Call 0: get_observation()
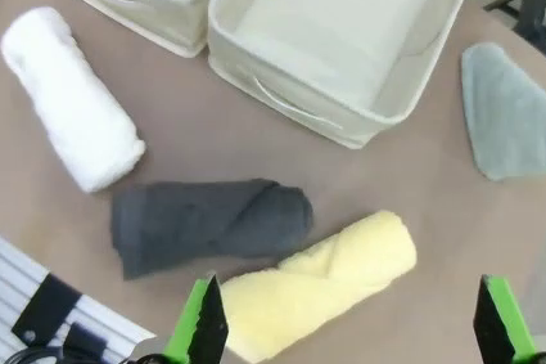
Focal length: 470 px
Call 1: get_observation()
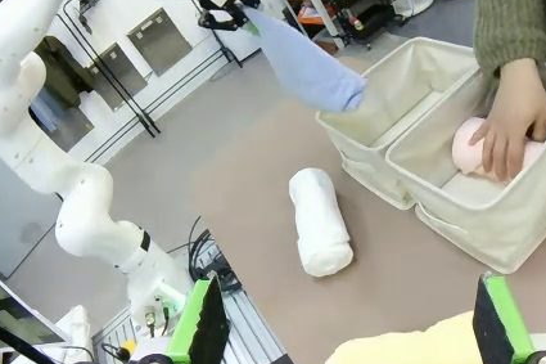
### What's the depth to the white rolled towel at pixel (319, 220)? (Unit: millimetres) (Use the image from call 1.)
763 millimeters

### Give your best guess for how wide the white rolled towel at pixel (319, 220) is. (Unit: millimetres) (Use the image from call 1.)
78 millimeters

